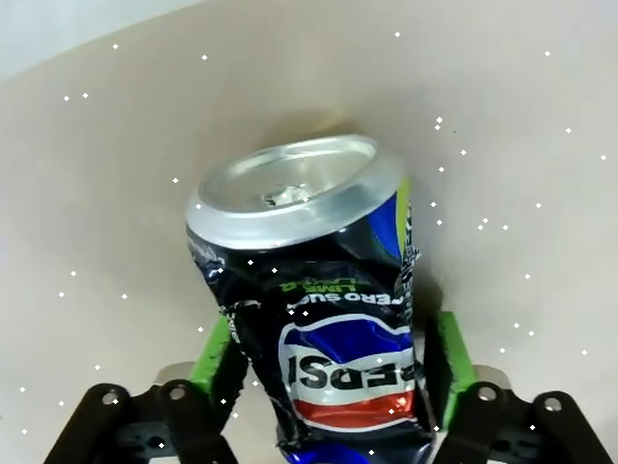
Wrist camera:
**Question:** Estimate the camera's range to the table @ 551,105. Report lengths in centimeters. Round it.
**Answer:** 12

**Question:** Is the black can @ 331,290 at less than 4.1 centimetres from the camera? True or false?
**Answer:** False.

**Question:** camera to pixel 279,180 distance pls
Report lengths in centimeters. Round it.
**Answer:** 11

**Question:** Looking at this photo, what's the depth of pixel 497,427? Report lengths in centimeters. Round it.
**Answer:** 9

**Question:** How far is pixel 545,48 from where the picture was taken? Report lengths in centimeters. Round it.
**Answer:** 11

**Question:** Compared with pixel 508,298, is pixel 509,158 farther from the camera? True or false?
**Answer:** False.

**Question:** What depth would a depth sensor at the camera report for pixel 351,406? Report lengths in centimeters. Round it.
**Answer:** 12

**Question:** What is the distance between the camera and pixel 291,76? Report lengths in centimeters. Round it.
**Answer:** 11

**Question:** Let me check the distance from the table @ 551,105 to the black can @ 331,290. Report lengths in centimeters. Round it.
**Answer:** 9

